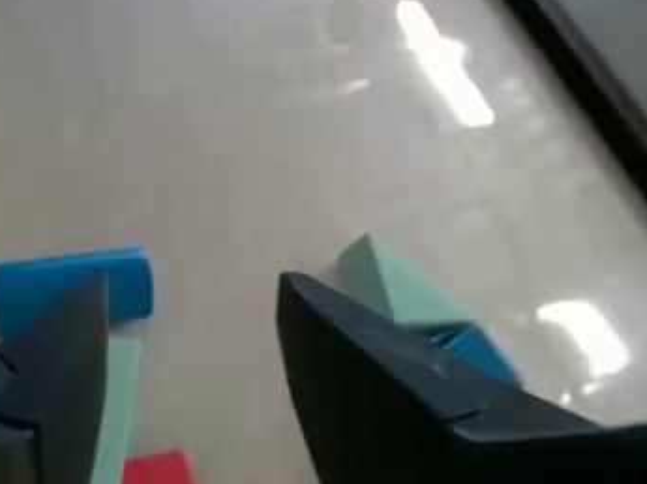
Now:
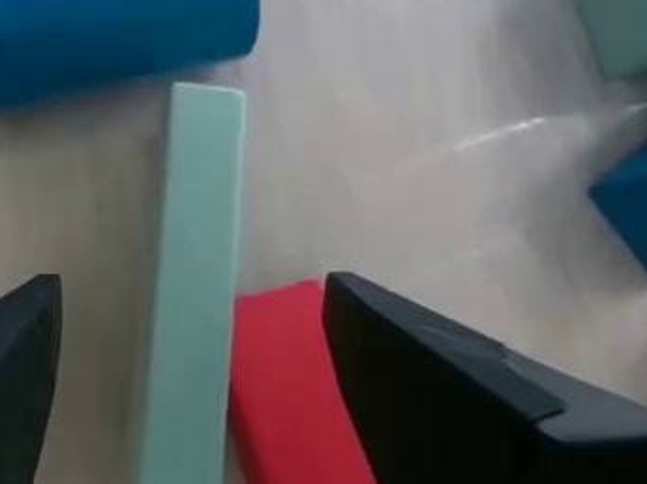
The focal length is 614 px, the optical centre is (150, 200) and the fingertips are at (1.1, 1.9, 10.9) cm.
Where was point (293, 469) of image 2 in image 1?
out of view
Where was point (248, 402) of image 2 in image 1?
out of view
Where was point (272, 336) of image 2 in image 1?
out of view
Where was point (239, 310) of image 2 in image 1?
[127, 468]
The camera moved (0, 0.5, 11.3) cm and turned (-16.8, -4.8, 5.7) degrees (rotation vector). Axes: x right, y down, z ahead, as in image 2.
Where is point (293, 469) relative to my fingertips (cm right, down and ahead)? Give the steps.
Match in image 1: out of view, so can't triangulate
Depth by eye ~ 11.5 cm
Right of the camera = (x - centre x) * depth / focal length = (293 - 150) * 11.5 / 614 = 2.7 cm
Down from the camera = (y - centre y) * depth / focal length = (469 - 200) * 11.5 / 614 = 5.0 cm
Offset = (right, down, depth) - fingertips = (2.7, 5.0, 11.5) - (1.1, 1.9, 10.9) = (1.6, 3.1, 0.6) cm
Between the fingers? no
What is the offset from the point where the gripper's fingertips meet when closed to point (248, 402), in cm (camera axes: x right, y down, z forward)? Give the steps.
Match in image 1: out of view, so can't triangulate
Depth by eye ~ 12.0 cm
Right of the camera = (x - centre x) * depth / focal length = (248 - 150) * 12.0 / 614 = 1.9 cm
Down from the camera = (y - centre y) * depth / focal length = (402 - 200) * 12.0 / 614 = 3.9 cm
Offset = (right, down, depth) - fingertips = (1.9, 3.9, 12.0) - (1.1, 1.9, 10.9) = (0.8, 2.0, 1.1) cm
Between the fingers? no
